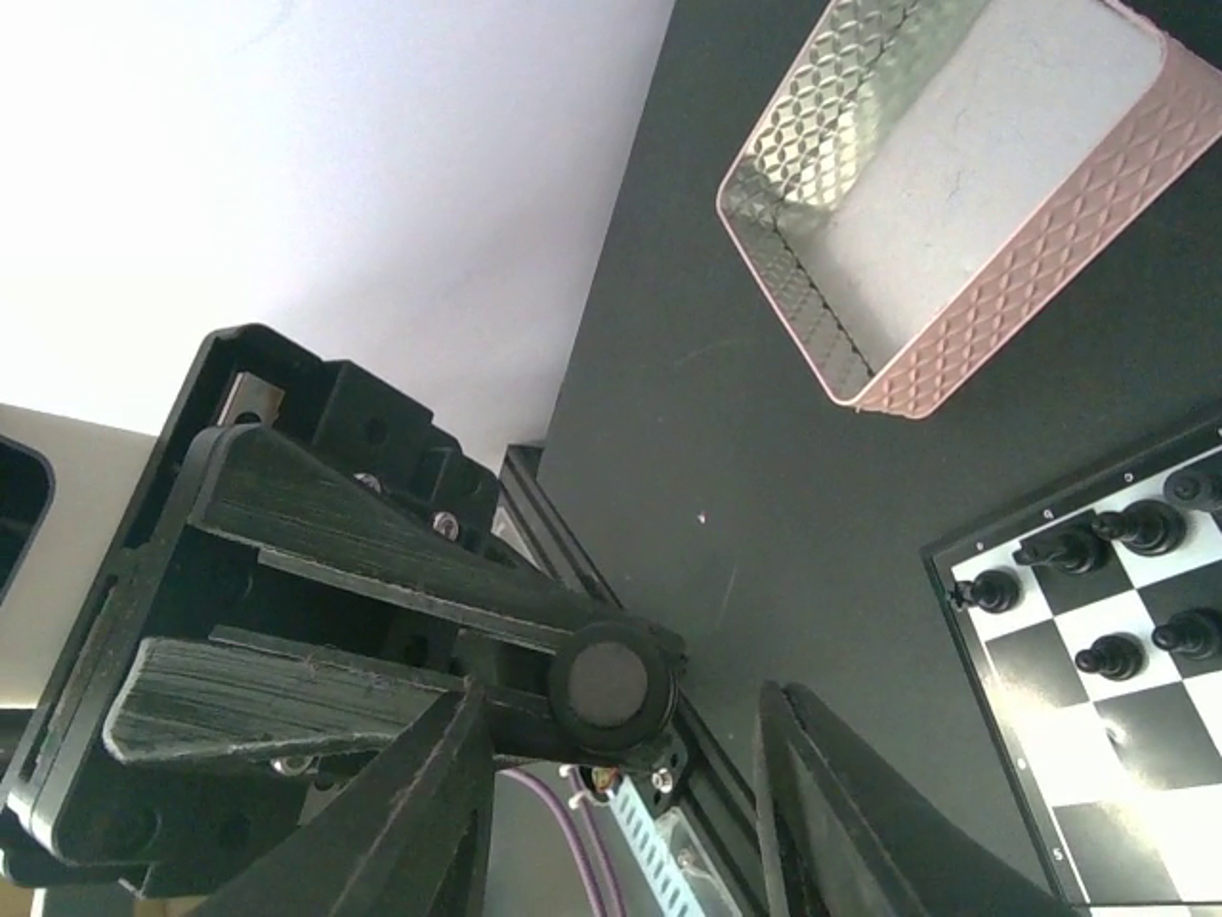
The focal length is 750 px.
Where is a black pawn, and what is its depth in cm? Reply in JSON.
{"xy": [1114, 658], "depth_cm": 25.8}
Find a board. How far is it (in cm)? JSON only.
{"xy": [1114, 763], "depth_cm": 26.0}
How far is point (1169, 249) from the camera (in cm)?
26.9
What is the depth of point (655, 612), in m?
0.54
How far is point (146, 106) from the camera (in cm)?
53.8
